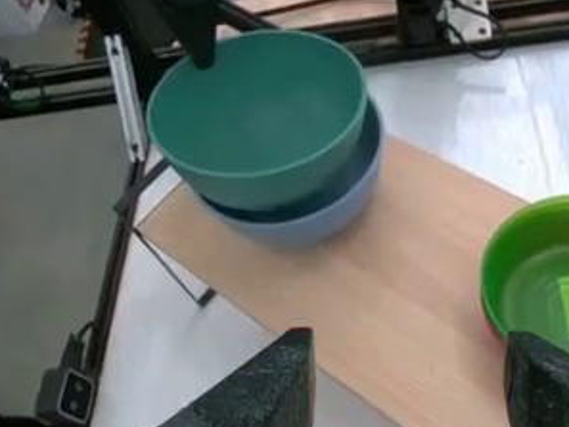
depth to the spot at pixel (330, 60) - 45 cm
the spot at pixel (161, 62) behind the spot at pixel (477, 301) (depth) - 45 cm
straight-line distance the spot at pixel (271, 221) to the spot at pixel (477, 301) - 16 cm
